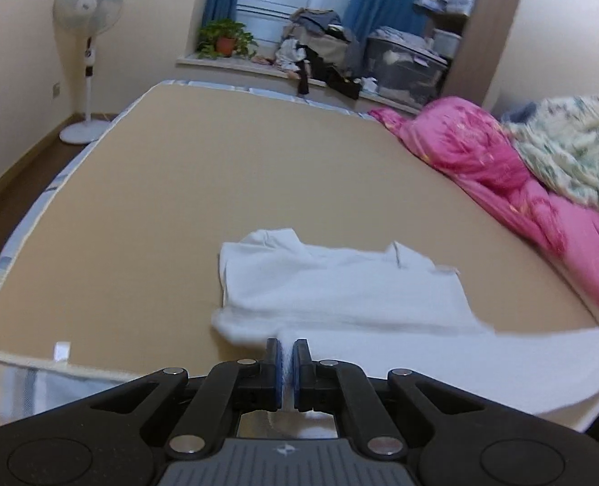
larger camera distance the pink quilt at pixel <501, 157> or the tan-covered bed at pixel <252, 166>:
the pink quilt
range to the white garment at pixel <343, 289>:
22.0 in
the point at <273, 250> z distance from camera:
23.1 in
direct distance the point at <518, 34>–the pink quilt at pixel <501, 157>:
60.8 in
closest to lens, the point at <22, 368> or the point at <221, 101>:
the point at <22, 368>
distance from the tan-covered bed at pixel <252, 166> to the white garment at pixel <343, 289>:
18.7 in
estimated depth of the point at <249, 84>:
83.3 in
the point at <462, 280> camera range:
29.0 in
